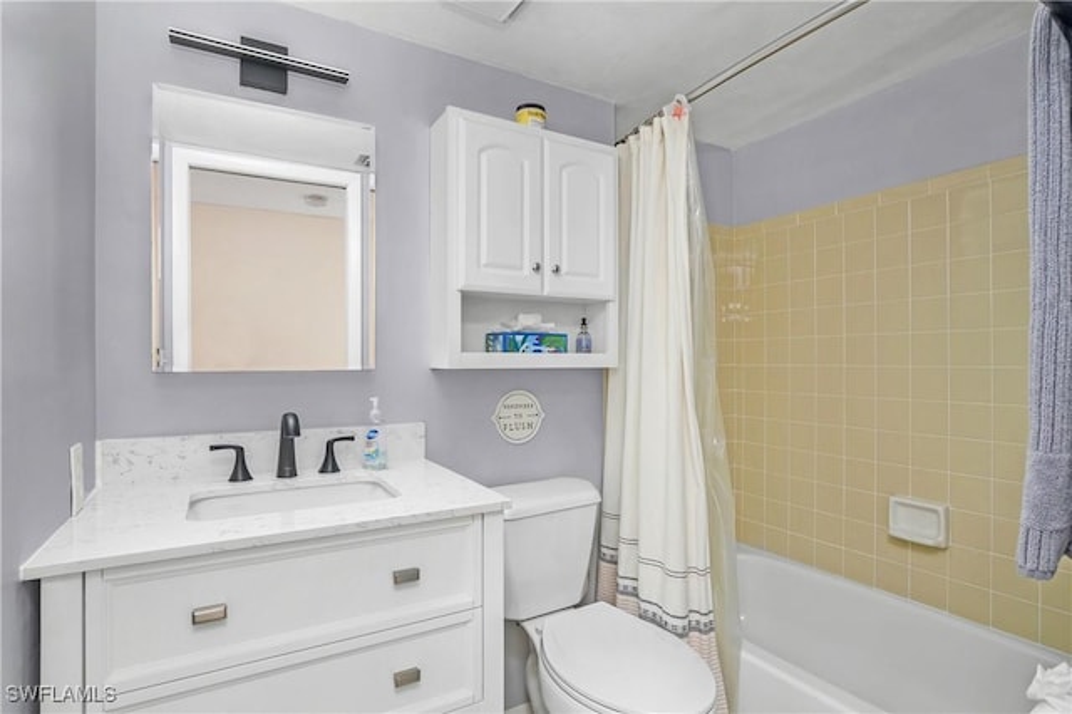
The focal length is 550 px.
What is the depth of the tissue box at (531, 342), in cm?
186.0
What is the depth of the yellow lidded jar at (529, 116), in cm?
184.0
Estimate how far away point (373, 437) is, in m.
1.631
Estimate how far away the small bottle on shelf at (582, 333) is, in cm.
202.0
